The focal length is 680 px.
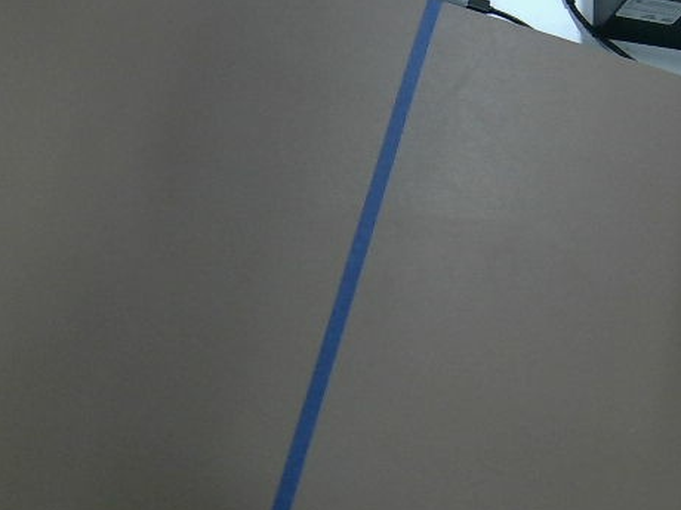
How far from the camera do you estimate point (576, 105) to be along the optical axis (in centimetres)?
45.1

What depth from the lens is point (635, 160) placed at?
44.6cm

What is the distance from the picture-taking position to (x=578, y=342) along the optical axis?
41.8 centimetres

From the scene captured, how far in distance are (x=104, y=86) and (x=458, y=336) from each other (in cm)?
26.6

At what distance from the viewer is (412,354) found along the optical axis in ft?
1.340

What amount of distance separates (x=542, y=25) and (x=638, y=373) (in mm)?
313

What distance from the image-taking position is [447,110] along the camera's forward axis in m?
0.443

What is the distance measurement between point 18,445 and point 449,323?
0.820 feet

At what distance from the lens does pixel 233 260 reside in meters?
0.412

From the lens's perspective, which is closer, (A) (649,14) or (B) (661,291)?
(B) (661,291)

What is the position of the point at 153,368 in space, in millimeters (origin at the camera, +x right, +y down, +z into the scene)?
(-106, 65, 396)

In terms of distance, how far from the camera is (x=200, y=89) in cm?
43.3

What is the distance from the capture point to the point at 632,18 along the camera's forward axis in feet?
1.789

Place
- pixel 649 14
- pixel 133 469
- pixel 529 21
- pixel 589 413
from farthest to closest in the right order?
1. pixel 529 21
2. pixel 649 14
3. pixel 589 413
4. pixel 133 469

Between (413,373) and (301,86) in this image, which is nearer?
(413,373)

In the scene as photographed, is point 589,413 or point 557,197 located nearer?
point 589,413

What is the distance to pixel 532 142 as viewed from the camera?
44.3 centimetres

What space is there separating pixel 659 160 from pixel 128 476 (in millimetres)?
383

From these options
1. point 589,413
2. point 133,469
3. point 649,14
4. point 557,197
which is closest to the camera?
point 133,469

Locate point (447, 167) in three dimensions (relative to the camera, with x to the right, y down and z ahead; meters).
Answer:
(0.069, -0.056, 0.435)

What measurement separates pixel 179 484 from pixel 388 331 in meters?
0.144

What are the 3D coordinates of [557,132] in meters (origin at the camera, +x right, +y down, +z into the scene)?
(0.144, -0.082, 0.446)

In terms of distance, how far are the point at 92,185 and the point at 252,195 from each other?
0.307ft
